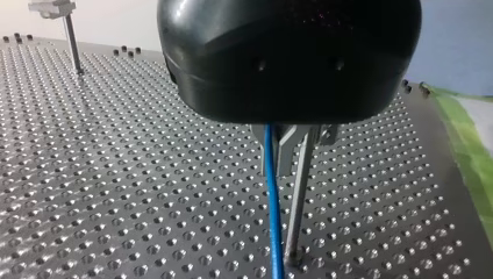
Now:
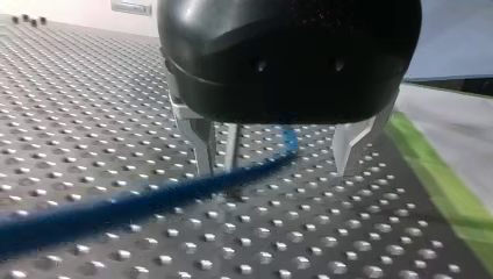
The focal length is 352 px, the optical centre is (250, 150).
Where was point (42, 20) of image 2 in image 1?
[136, 49]
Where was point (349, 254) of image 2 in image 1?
out of view
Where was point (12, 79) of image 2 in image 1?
[114, 127]
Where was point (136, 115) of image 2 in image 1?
[213, 165]
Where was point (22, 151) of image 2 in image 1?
[123, 211]
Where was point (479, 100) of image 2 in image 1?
out of view
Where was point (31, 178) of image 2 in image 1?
[130, 241]
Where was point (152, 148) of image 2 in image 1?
[226, 206]
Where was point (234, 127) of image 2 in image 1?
[294, 211]
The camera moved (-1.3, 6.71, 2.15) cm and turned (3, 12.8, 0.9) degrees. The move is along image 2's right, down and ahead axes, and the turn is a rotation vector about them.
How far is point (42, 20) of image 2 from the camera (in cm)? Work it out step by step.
Match in image 1: (136, 49)
Lens distortion: small
Corrected for the turn = (136, 49) rotated by (-3, -12.8, -0.9) degrees = (41, 62)
Shift in y = 62 - 20 = 42 px
Pixels from centre = 62 - 150 = -88 px
Depth = (focal length · move down - pixels from centre · move ahead) / shift = (352 · 6.71 - (-88) · 2.15) / 42 = (2361.92 - (-189.2)) / 42 = 2551.12 / 42 = 60.7 cm
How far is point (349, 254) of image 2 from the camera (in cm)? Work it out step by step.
Match in image 1: out of view, so can't triangulate
Estimated depth ≈ 19.9 cm
